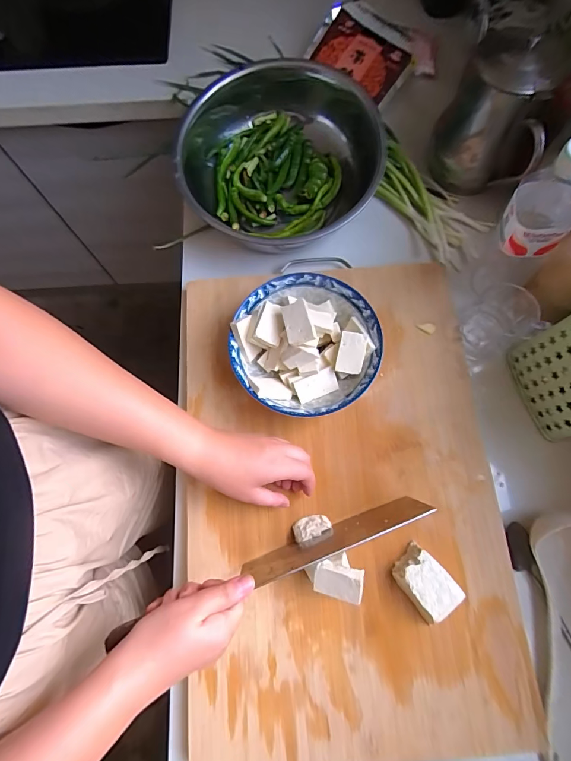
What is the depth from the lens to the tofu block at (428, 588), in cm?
40.5
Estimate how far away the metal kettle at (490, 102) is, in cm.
49.9
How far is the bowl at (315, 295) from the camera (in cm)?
45.8
